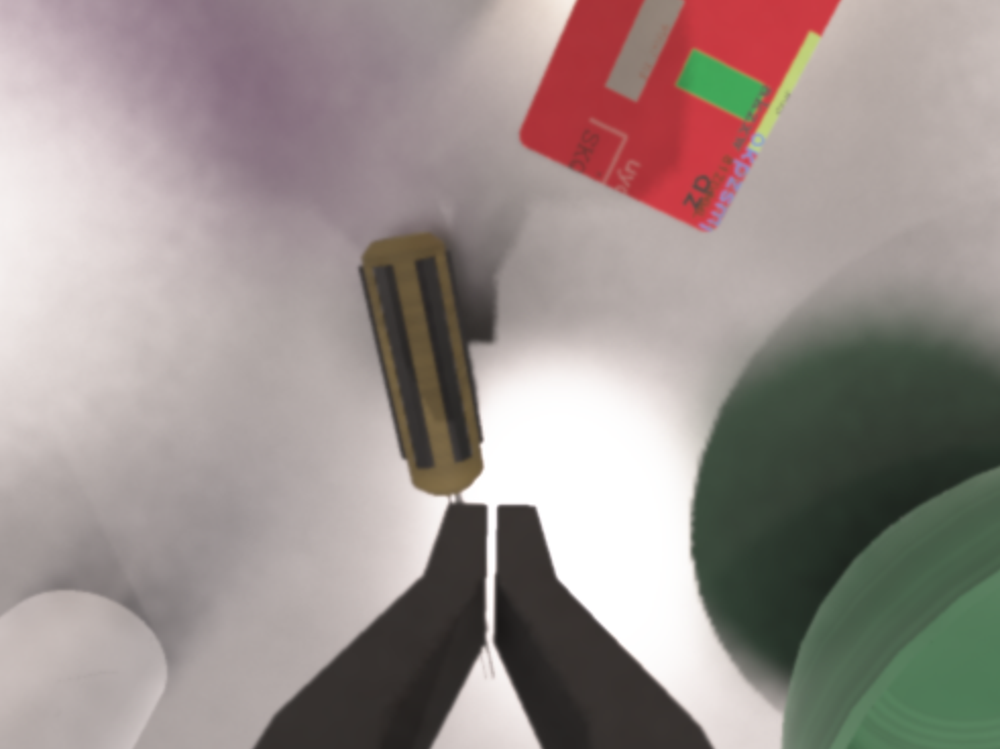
What's the distance between the gripper's fingertips and the bowl at 998,678?
Approx. 178mm

What's the distance between the gripper's fingertips and the screwdriver at 426,365?
Approx. 40mm

What's the distance between the gripper's fingertips and pixel 589,326?
Approx. 61mm

What's the distance between the gripper's fingertips and the card at 703,19?
Approx. 121mm

What's the distance between the gripper's fingertips and pixel 996,202?
Approx. 145mm

